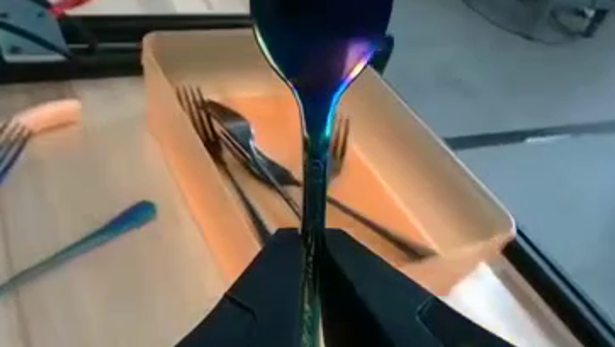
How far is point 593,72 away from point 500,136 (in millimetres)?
1194

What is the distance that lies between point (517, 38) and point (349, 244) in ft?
11.394

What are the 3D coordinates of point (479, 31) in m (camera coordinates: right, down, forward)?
(0.975, -0.808, 3.204)

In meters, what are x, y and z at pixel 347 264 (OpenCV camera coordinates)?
(0.006, 0.014, 0.089)

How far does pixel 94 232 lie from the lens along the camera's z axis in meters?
0.356

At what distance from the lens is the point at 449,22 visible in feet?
10.399

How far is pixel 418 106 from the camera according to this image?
2395 millimetres

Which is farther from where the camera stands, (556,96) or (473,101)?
(556,96)

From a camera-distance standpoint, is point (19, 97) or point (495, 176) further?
point (495, 176)

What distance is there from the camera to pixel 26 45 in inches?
17.33

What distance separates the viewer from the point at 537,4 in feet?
11.047

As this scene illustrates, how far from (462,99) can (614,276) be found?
0.974 meters

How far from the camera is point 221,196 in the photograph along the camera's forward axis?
343mm

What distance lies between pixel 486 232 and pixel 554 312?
91 mm

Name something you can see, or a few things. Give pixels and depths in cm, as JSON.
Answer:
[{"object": "orange tray", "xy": [442, 201], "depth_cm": 43.8}]

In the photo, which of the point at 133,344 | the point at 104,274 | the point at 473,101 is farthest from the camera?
the point at 473,101

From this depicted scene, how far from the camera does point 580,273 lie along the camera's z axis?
1.907 m

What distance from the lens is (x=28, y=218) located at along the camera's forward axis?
347mm
